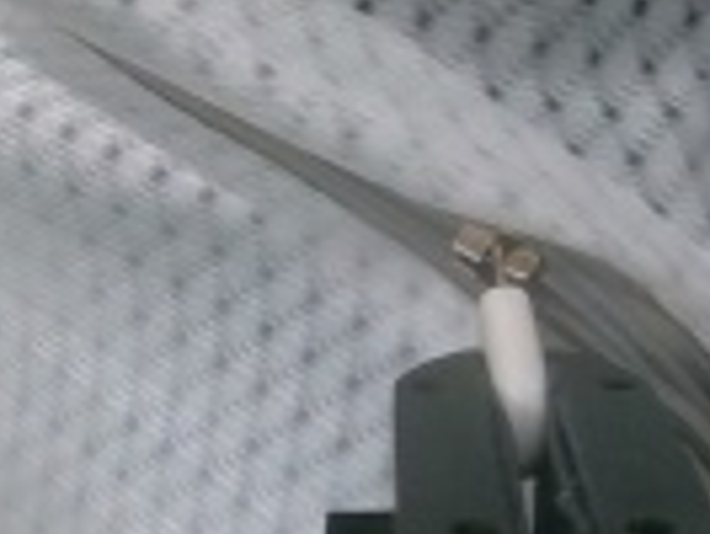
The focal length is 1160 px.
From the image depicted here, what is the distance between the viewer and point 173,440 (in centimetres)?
15.6

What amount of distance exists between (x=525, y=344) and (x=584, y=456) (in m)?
0.02

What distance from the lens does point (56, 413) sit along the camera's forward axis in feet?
0.55

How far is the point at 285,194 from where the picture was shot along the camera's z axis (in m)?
0.15

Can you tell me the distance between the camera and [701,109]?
5.14 inches

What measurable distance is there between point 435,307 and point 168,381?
42 millimetres

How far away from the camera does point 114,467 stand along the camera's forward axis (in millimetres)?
160

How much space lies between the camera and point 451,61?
0.14 metres

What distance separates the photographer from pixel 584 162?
0.396ft

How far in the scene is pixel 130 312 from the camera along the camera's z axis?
162 mm

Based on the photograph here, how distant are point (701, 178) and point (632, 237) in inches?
0.40

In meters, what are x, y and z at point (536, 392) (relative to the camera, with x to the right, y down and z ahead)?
(0.016, 0.011, 0.101)

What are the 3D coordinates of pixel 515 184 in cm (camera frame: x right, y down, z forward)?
(1.7, -0.8, 12.1)

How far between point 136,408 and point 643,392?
8.4 centimetres

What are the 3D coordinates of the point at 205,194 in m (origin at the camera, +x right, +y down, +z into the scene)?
(-0.019, -0.009, 0.153)

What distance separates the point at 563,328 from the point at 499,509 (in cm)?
4.9

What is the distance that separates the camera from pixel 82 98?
165 millimetres

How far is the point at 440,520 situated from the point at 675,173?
55 millimetres
